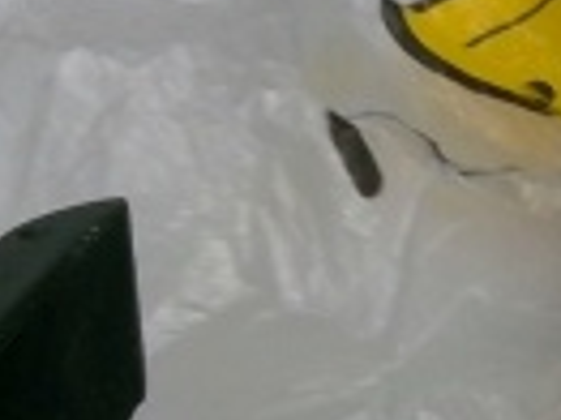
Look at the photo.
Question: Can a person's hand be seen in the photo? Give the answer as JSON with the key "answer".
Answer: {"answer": "no"}

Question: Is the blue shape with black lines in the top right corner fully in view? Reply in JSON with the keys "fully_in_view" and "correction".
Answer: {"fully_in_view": false, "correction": "The shape in the top right corner is yellow, not blue, and it is cut off by the edge of the photo."}

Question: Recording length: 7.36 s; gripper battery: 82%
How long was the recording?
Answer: 7.36 s

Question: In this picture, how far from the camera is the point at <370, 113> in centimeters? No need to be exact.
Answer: 28 cm

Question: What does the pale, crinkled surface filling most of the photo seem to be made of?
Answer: Thin, shiny plastic

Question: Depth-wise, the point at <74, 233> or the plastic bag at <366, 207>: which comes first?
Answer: the point at <74, 233>

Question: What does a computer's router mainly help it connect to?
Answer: A network or the internet

